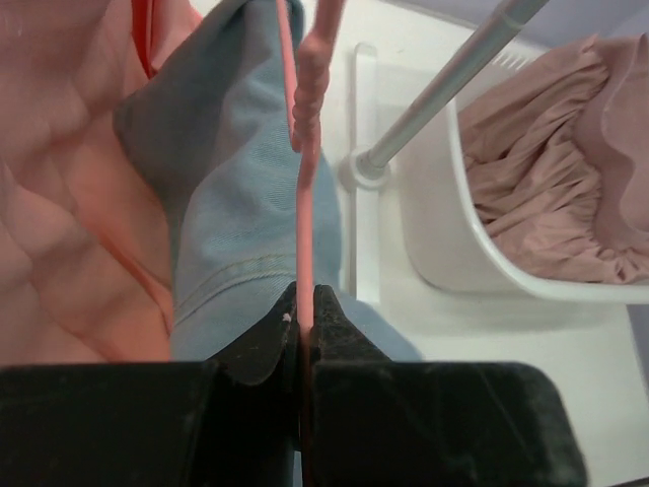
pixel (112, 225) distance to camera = 33 centimetres
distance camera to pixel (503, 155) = 50 centimetres
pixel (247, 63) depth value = 24 centimetres
